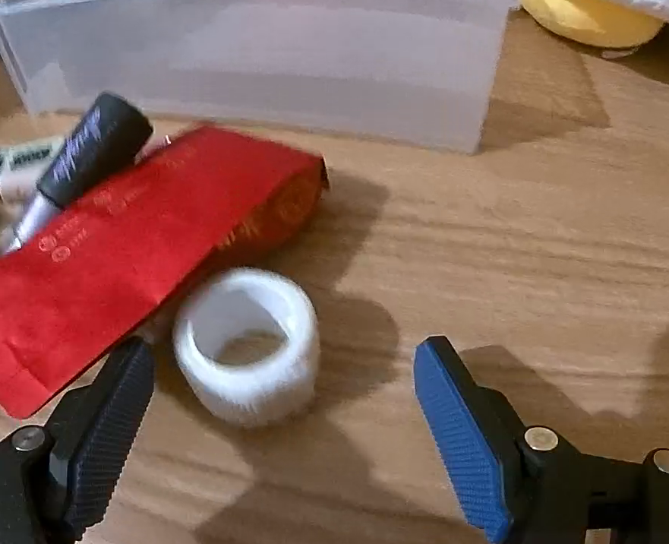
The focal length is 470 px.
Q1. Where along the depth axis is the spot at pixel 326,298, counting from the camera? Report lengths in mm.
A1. Its depth is about 154 millimeters.

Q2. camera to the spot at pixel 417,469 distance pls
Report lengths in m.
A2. The depth is 0.12 meters.

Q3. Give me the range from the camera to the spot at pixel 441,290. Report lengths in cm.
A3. It's roughly 15 centimeters from the lens.

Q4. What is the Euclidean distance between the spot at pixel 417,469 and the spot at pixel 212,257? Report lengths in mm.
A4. The distance is about 81 millimeters.

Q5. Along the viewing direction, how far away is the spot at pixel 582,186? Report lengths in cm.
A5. I'd estimate 18 centimeters.

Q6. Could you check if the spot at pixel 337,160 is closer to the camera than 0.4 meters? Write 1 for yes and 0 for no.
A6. 1

